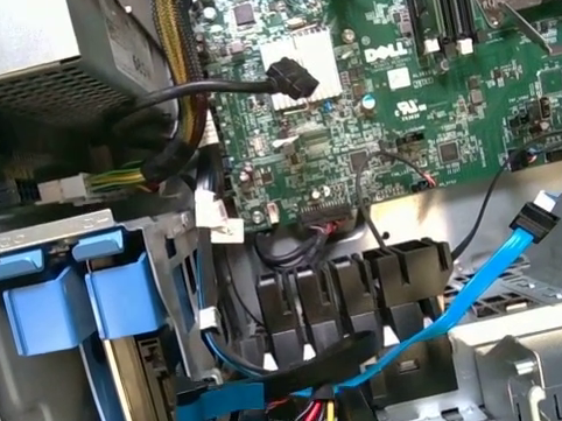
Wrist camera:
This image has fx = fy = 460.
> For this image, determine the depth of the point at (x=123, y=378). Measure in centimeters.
Measured from the camera, the point at (x=123, y=378) is 17.5 cm away.
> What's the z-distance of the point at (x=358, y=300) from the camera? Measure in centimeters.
Relative to the camera, the point at (x=358, y=300) sits at a depth of 23.3 cm.
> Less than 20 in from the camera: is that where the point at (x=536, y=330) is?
Yes
